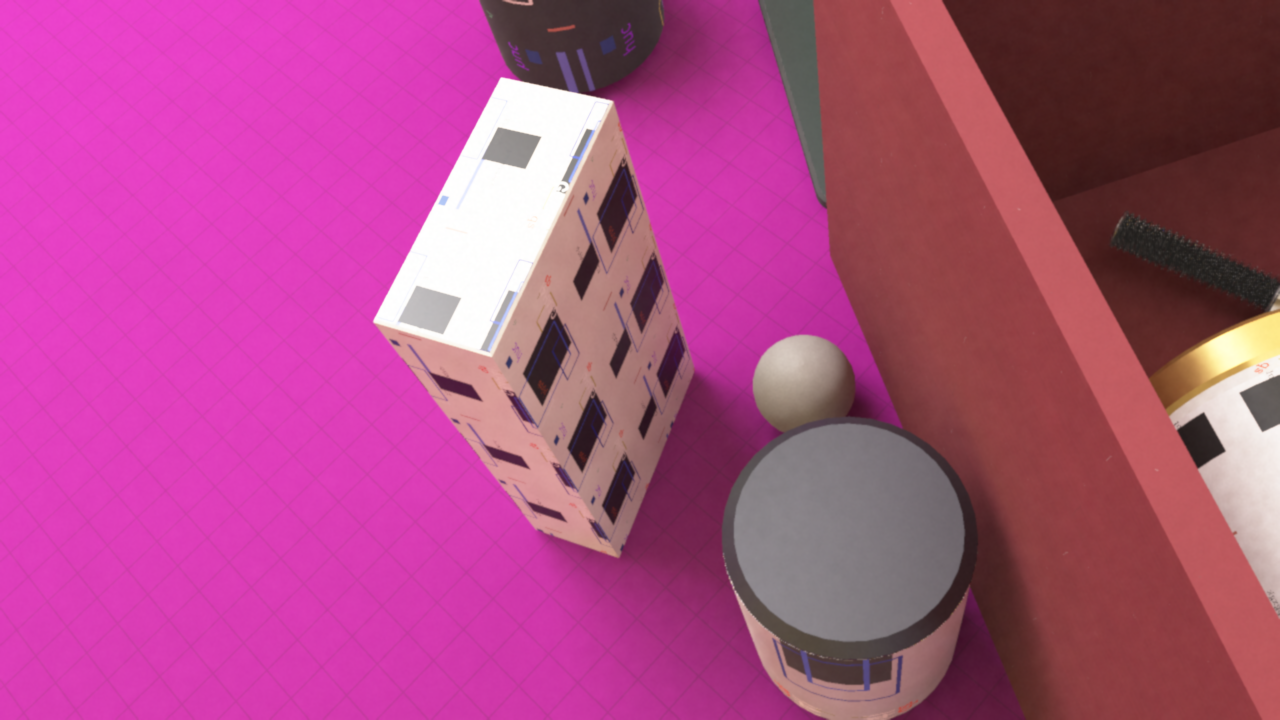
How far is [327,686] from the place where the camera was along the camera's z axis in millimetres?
470

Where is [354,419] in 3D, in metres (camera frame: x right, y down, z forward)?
(-0.124, 0.026, 0.521)

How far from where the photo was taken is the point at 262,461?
520 millimetres

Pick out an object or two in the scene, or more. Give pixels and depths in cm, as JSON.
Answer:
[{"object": "box", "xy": [547, 314], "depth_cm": 34.2}, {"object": "ball", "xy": [803, 382], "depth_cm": 45.0}]

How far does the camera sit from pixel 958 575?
0.337 m

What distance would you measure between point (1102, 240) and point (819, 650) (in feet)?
0.811

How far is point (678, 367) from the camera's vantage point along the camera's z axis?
0.479m

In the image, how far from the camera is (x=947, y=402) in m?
0.377

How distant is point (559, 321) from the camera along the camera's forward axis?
0.352 m

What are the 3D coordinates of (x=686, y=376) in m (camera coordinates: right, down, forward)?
(0.019, 0.007, 0.493)

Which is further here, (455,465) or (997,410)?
(455,465)

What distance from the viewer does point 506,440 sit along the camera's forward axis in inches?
15.03

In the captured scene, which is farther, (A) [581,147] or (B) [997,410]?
(A) [581,147]

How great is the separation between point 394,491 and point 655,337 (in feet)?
0.458

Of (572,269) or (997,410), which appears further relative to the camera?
(572,269)

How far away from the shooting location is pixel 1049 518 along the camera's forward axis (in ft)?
0.991

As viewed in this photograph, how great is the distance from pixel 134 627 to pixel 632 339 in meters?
0.249

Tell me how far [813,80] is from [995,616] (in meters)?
0.259
